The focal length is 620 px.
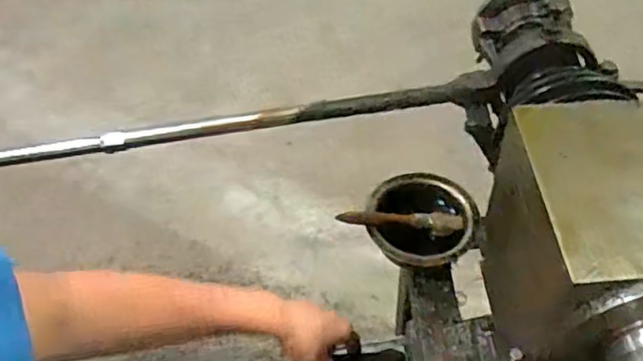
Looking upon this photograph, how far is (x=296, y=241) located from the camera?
5.594 ft

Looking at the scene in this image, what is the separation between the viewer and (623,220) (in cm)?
39.6

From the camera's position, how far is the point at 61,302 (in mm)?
490

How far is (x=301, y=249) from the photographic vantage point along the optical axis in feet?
5.561

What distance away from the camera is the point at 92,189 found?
1.733 m

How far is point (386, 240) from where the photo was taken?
0.720 metres

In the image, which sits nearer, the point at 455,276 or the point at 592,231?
the point at 592,231

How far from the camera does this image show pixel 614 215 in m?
0.399

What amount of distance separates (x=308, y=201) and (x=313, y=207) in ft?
0.078

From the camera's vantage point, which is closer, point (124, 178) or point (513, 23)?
point (513, 23)

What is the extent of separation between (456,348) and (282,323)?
0.213 m

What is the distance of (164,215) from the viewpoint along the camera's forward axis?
173.0 centimetres

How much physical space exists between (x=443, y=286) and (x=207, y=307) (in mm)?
304

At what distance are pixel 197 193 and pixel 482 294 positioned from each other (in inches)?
46.75

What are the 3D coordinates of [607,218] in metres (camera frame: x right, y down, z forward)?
(0.194, 0.025, 0.398)

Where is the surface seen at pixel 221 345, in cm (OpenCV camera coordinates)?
(-22.6, 38.5, 147.9)

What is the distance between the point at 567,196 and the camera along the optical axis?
413 millimetres

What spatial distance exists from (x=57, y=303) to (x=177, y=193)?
1305mm

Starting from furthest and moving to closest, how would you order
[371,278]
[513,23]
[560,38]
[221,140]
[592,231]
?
[221,140] → [371,278] → [513,23] → [560,38] → [592,231]

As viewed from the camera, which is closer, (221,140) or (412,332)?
(412,332)

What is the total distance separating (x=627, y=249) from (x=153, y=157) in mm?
1579

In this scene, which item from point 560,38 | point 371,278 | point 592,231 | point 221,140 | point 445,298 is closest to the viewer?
point 592,231

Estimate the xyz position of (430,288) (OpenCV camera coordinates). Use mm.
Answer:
(132, 131, 738)
